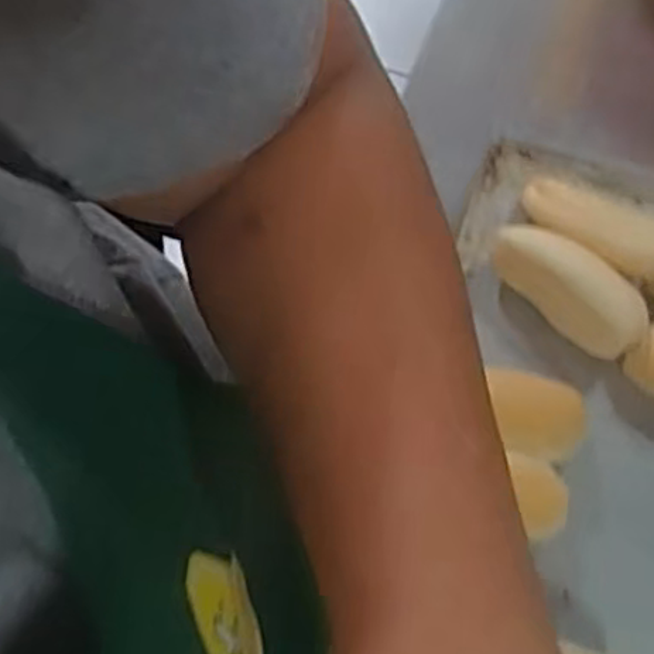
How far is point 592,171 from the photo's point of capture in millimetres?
484

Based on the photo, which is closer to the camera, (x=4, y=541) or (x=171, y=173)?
(x=4, y=541)

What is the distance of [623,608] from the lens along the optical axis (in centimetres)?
41.2

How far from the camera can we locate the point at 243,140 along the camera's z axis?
0.722ft

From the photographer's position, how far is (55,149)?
197 millimetres

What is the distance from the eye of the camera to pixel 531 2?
0.557 metres

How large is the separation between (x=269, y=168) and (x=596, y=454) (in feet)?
0.858

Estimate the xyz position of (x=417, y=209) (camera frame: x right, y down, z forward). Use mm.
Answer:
(25, -31, 242)

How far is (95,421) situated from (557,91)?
0.432 meters

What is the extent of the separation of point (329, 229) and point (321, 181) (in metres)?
0.013

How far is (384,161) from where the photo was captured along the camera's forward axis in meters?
0.242

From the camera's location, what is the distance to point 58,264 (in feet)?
0.682

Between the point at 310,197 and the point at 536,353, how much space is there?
0.795ft

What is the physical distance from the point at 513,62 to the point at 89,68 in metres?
0.428

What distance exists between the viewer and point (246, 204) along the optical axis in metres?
0.241

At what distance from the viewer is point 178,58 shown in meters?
0.189

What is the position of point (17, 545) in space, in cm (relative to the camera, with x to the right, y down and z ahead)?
(-5.8, 4.2, 17.2)

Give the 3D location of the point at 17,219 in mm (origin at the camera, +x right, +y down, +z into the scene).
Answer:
(-57, -19, 180)

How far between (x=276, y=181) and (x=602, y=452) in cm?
26.1
